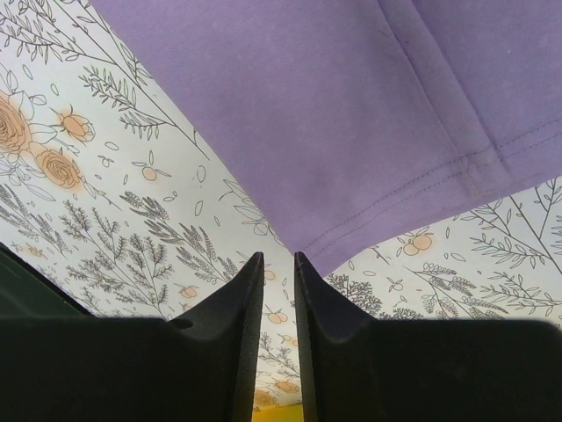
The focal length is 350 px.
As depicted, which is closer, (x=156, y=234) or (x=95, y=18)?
(x=95, y=18)

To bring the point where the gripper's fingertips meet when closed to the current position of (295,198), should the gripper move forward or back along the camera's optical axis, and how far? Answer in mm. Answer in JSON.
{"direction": "forward", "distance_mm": 40}

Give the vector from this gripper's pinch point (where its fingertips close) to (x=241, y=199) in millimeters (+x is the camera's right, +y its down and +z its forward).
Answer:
(-22, -28, 50)

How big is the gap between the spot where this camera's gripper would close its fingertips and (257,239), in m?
0.066

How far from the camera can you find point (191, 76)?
0.538 ft

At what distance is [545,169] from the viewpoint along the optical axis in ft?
0.499

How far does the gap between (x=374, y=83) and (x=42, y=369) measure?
0.494ft

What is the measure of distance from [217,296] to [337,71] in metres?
0.109

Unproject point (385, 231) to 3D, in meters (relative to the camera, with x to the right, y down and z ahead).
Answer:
(0.057, 0.009, 0.189)

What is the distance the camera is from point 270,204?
195 mm

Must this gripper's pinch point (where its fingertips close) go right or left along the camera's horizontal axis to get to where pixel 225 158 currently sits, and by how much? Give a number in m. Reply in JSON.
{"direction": "left", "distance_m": 0.029}

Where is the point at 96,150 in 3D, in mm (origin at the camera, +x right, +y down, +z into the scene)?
(-109, -38, 202)

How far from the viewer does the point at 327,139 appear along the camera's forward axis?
167mm

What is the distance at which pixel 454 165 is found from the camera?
0.160 metres

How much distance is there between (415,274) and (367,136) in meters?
0.091

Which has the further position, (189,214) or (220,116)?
(189,214)

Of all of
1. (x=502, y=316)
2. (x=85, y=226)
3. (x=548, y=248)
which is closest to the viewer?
(x=548, y=248)

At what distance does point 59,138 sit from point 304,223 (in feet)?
0.503

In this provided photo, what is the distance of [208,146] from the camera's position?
18.4cm

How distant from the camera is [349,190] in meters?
0.180

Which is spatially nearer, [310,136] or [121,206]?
[310,136]

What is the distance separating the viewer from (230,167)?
0.188 m

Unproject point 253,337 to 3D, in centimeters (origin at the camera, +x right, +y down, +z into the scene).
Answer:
(-0.7, 3.3, 9.2)

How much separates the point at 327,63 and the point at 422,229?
98 millimetres

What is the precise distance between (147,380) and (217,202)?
17.6cm

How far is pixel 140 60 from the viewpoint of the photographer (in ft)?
0.540

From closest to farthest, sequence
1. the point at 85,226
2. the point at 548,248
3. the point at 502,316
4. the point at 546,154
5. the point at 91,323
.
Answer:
the point at 91,323 < the point at 546,154 < the point at 548,248 < the point at 502,316 < the point at 85,226
